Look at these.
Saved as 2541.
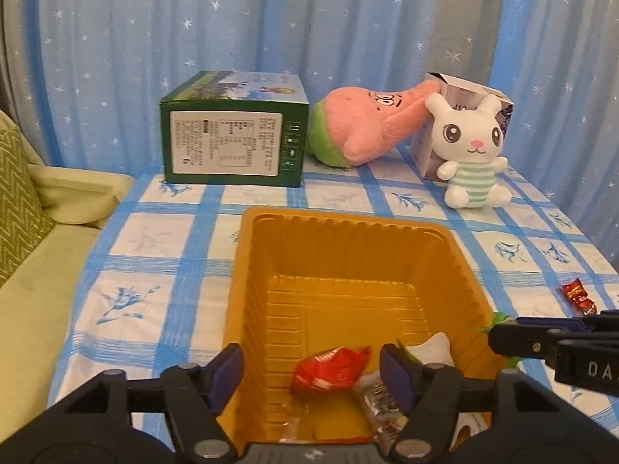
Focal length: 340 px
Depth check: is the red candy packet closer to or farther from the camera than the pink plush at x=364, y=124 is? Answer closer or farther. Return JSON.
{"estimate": "closer"}
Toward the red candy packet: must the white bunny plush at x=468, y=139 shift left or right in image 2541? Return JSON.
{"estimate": "left"}
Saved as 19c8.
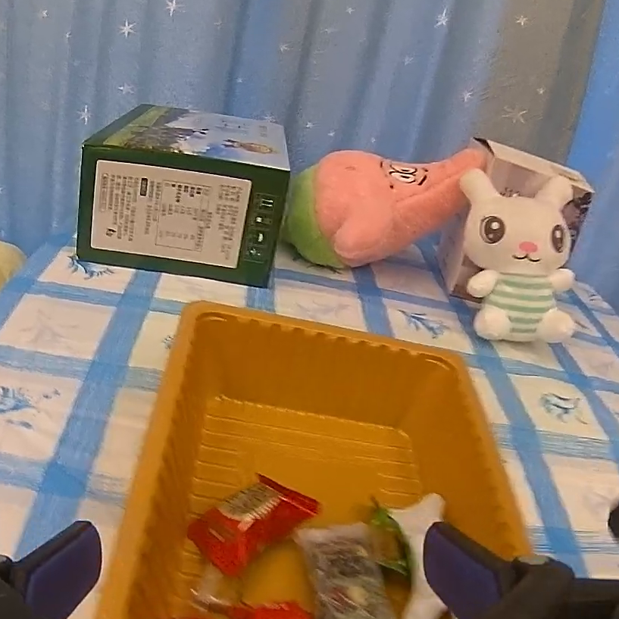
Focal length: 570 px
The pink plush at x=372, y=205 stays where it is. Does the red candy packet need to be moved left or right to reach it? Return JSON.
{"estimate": "right"}
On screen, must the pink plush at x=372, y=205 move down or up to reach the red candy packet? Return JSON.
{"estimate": "down"}
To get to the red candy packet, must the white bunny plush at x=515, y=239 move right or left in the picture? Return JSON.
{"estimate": "left"}
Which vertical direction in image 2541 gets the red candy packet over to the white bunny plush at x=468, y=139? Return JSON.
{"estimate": "up"}
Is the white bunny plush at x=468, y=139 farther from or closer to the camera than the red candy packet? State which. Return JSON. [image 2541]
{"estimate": "farther"}
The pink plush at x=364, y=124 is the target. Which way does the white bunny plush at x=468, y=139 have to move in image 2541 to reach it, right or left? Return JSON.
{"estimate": "left"}
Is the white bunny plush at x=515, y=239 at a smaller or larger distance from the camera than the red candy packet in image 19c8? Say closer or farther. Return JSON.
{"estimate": "farther"}
